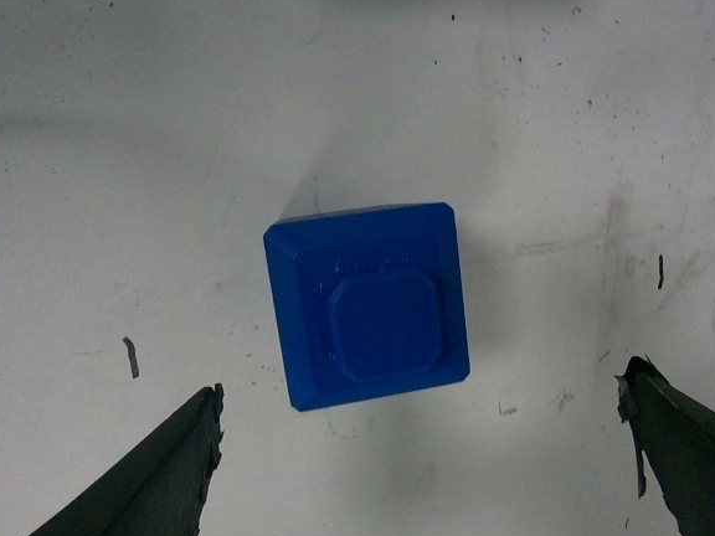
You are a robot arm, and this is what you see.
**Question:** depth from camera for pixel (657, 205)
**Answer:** Roughly 20.3cm.

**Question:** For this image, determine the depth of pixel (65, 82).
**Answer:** The camera is 16.5cm from pixel (65, 82).

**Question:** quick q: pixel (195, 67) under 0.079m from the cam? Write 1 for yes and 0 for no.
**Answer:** 0

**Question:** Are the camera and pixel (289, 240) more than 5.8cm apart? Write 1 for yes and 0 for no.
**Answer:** 1

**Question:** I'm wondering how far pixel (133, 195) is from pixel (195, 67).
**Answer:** It's about 4.9cm.

